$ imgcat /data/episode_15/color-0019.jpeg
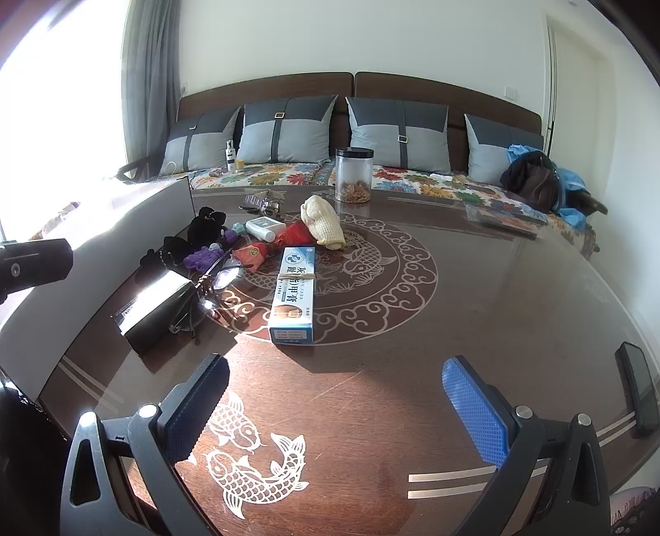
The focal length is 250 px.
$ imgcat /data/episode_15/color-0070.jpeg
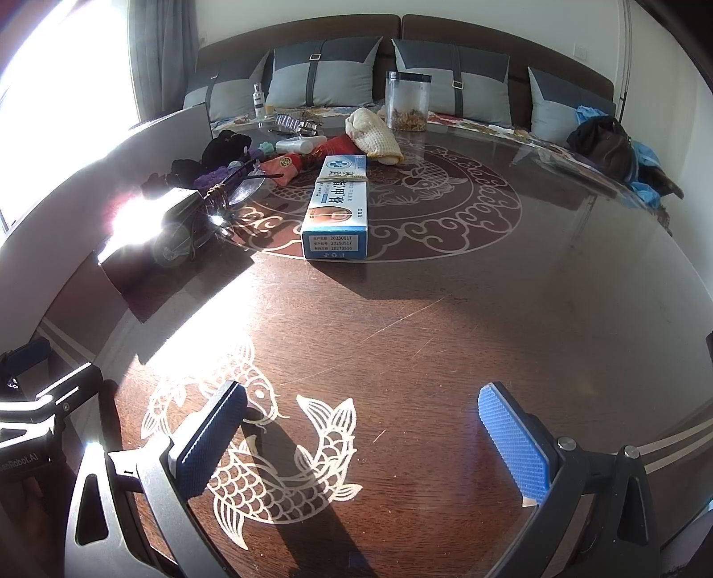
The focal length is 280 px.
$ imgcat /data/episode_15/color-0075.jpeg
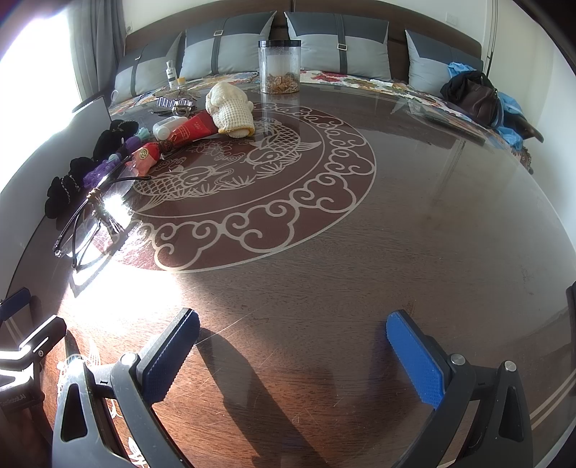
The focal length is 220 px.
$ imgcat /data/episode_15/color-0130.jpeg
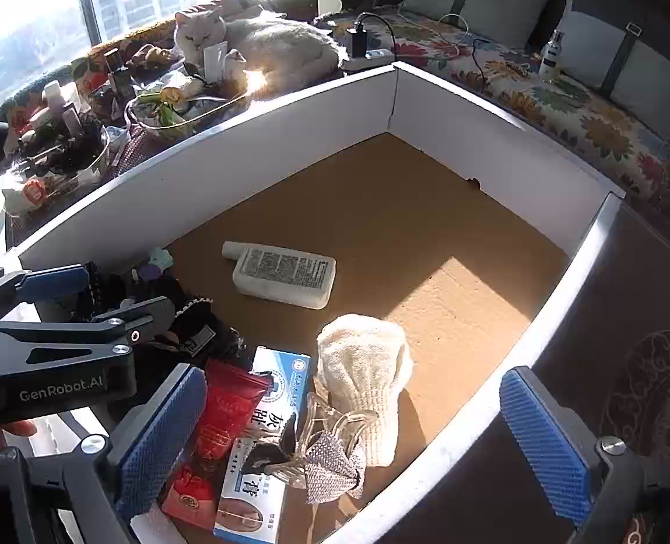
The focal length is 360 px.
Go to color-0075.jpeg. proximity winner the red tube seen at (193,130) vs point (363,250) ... point (363,250)
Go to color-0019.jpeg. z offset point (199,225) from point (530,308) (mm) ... 99
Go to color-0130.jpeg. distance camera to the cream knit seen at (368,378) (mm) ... 223
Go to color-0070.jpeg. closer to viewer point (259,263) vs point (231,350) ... point (231,350)
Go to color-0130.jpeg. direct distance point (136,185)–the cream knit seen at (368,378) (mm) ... 242
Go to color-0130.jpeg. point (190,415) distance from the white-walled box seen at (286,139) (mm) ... 315
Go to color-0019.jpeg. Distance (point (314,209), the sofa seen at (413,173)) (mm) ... 970
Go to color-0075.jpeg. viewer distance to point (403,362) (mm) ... 85
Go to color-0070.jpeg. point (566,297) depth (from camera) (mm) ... 154
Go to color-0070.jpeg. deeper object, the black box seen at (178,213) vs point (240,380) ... black box seen at (178,213)
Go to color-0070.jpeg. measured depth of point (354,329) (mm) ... 139
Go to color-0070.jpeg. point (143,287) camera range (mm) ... 161
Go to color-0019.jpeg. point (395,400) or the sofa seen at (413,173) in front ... point (395,400)
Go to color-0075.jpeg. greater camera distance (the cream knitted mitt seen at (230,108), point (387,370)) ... cream knitted mitt seen at (230,108)
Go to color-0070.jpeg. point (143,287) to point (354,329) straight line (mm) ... 165
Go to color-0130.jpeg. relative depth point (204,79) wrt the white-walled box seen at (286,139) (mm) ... 264
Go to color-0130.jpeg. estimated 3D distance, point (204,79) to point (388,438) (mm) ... 710
